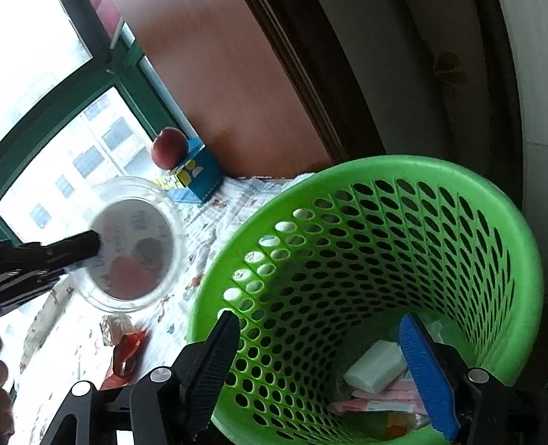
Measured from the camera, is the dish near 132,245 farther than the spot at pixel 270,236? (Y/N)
N
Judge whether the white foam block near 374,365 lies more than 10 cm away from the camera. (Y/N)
Y
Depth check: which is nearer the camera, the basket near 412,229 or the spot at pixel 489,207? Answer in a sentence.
In the comparison between the basket near 412,229 and the spot at pixel 489,207, the closer to the camera is the spot at pixel 489,207.
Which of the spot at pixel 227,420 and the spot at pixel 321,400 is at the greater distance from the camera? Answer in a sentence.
Of the spot at pixel 227,420 and the spot at pixel 321,400, the one farther from the camera is the spot at pixel 321,400.
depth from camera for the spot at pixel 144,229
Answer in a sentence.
In camera coordinates, the spot at pixel 144,229 has a depth of 19.1 cm.
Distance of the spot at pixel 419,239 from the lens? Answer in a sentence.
The spot at pixel 419,239 appears at a camera distance of 28.7 cm.
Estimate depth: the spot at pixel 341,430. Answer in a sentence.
The estimated depth of the spot at pixel 341,430 from the camera is 24.7 cm.
